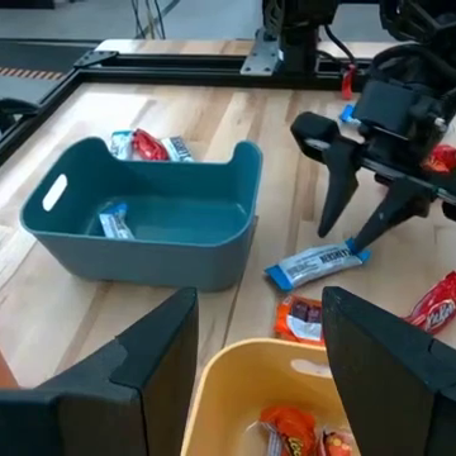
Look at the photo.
Query: Looking at this image, which object is farther from the gripper's fingertips: the red candy at (441, 304) or the teal basket at (190, 200)?
Result: teal basket
Query: What is the depth of the teal basket at (190, 200) relative to the yellow basket at (266, 373), as seen from the camera: farther or closer?
Result: farther
Query: Say whether the red candy at (441, 304) appears up or down from the yellow basket at (266, 373) in the image.
Result: up
Query: Which side of the yellow basket at (266, 373) are the gripper jaws on in the image, right or left?
Result: left
